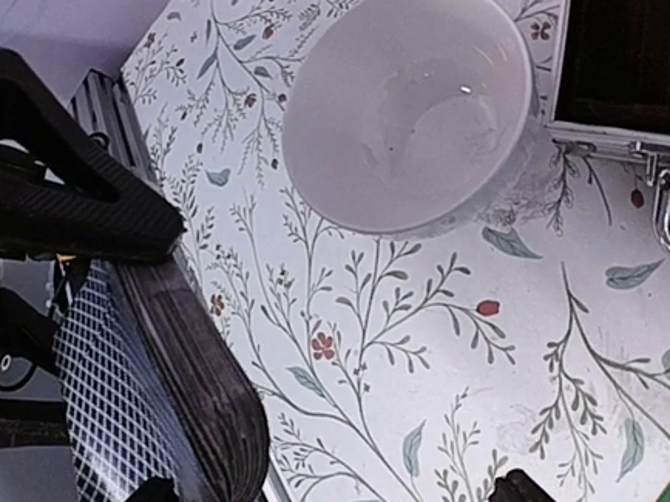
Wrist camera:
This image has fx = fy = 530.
Measured from the camera, the deck located at [96, 407] is 10.4 cm away.
In this image, the depth of the white bowl located at [406, 104] is roughly 24.8 cm.
Looking through the camera, the spot at pixel [281, 405] is about 29.7 cm away.
Between the spot at pixel [263, 328] and the spot at pixel [249, 440], the object deeper in the scene is the spot at pixel [263, 328].
The estimated depth of the spot at pixel [454, 44] from the camera is 22.2 cm.
Comparing the spot at pixel [286, 10] with the spot at pixel [587, 196], the nearer to the camera is the spot at pixel [587, 196].
The spot at pixel [457, 133] lies at roughly 23.2 cm from the camera.
Taking depth into account, the spot at pixel [249, 440] and the white bowl located at [406, 104] are 19.9 cm apart.
